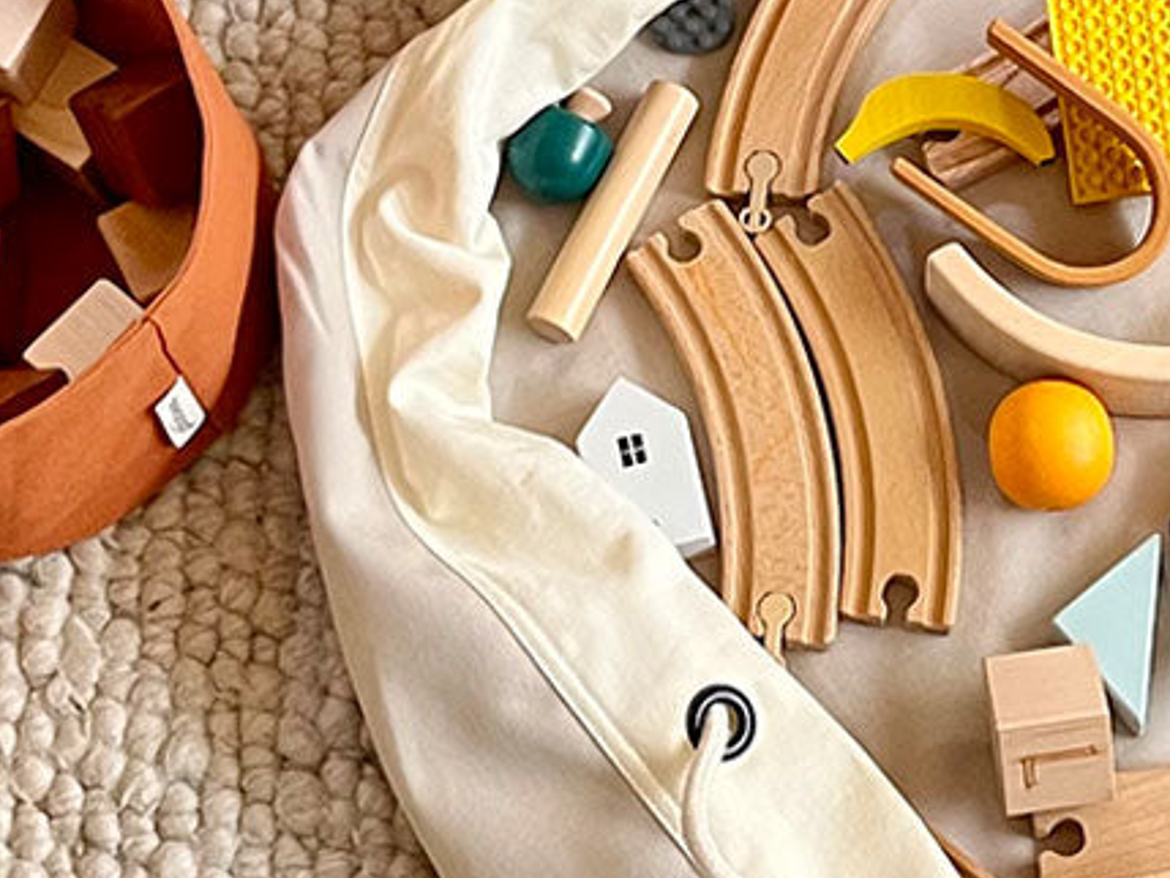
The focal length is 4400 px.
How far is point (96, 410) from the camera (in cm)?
147.6
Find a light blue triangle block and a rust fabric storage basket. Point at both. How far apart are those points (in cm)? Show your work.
Light blue triangle block: pixel (1119, 628), depth: about 148.0 cm
Rust fabric storage basket: pixel (88, 413), depth: about 147.4 cm
Gap across the image: about 35.4 cm
Depth gap = 148.0 - 147.4 = 0.6 cm
Total distance = sqrt(gap across the image^2 + depth gap^2) = sqrt(35.4^2 + 0.6^2) = 35.4 cm
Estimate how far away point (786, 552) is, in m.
1.501
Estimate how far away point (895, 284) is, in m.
1.533
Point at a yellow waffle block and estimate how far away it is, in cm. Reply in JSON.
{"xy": [1125, 74], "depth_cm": 153.6}
